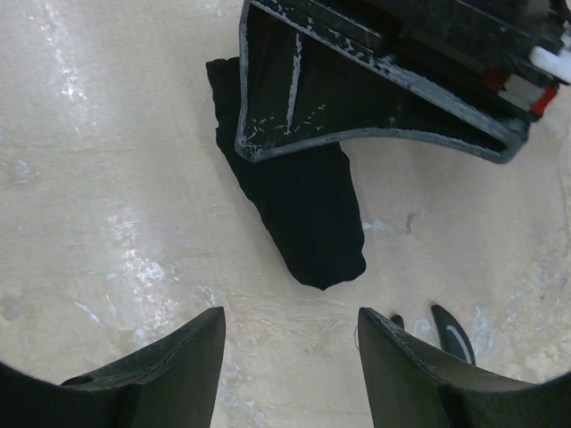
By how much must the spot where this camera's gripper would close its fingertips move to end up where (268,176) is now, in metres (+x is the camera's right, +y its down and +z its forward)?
(-0.010, -0.056, 0.046)

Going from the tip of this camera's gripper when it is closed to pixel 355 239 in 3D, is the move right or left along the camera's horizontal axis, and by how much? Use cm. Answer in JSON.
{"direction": "right", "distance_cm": 3.5}

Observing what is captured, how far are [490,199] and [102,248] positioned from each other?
0.758 feet

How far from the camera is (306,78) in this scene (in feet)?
0.48

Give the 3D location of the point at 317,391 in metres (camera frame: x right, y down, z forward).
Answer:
(0.020, 0.110, 0.236)

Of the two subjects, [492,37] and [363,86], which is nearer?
[492,37]

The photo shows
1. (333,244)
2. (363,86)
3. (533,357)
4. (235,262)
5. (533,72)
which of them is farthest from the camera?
(533,357)

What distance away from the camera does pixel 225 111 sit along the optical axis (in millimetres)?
195

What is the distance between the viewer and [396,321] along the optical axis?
233 millimetres

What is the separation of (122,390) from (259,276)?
0.544ft

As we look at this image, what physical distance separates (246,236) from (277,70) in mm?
102

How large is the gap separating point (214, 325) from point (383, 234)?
0.450 ft

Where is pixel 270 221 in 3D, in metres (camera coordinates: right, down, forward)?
(-0.007, 0.004, 0.201)

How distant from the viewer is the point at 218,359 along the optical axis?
13.1cm

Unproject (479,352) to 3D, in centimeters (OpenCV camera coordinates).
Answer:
(12.5, 8.9, 24.3)

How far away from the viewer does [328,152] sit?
0.20 m

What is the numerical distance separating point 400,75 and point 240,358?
18.2cm

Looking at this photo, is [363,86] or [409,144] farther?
[409,144]

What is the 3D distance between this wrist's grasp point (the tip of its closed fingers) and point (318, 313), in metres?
0.09

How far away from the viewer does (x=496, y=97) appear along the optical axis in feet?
0.36

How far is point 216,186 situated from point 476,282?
0.17m

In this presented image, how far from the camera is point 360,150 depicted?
0.23 m

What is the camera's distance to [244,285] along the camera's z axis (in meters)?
0.23

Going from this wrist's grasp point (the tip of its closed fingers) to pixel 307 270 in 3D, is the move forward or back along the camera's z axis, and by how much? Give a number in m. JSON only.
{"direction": "forward", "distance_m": 0.054}

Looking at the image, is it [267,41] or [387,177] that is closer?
[267,41]

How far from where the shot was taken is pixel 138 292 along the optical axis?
0.22 meters

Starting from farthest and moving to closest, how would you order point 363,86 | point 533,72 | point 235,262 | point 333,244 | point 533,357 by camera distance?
1. point 533,357
2. point 235,262
3. point 333,244
4. point 363,86
5. point 533,72
